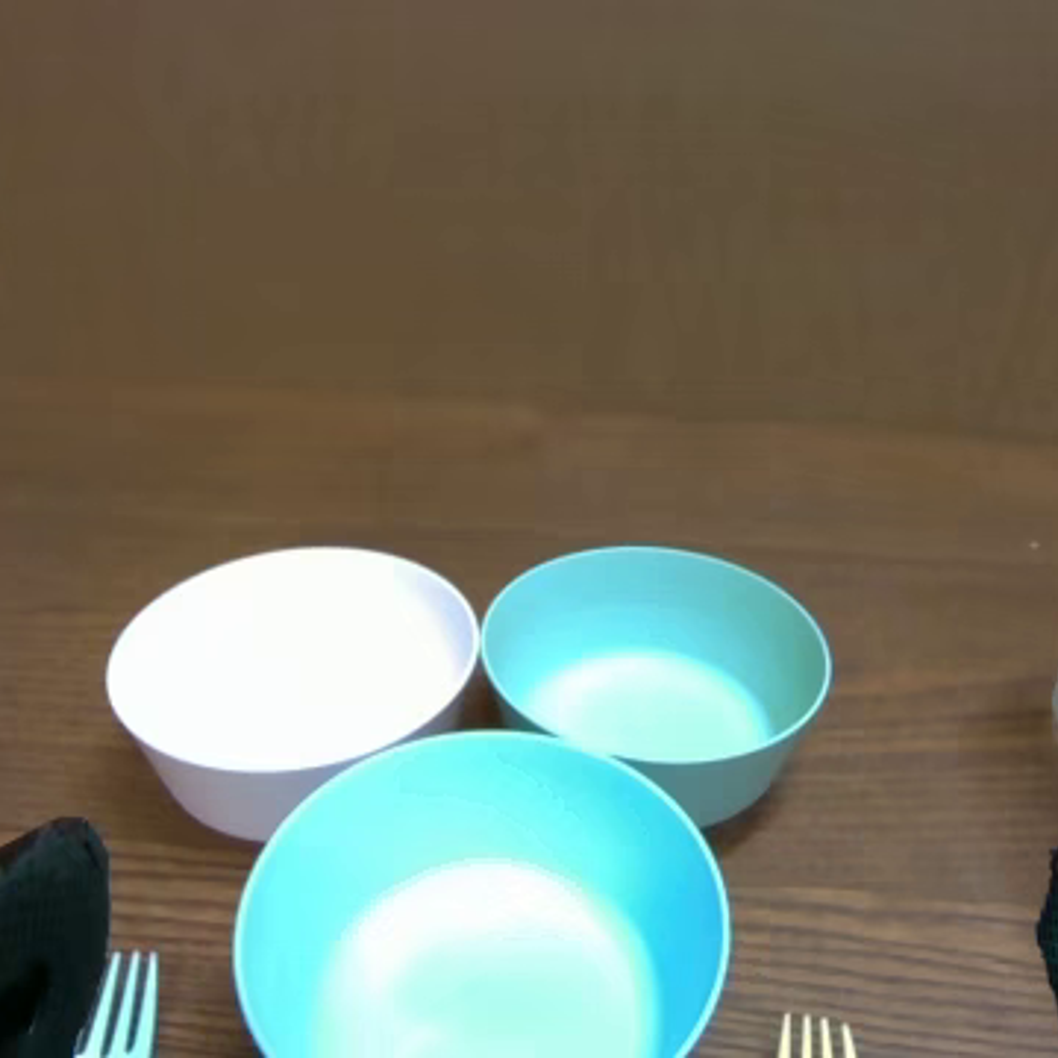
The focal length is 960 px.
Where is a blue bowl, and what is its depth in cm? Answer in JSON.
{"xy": [480, 915], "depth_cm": 27.8}
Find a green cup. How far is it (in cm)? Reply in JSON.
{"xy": [656, 656], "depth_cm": 38.6}
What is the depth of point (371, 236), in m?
0.57
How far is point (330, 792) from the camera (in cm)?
26.1
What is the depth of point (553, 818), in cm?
28.6
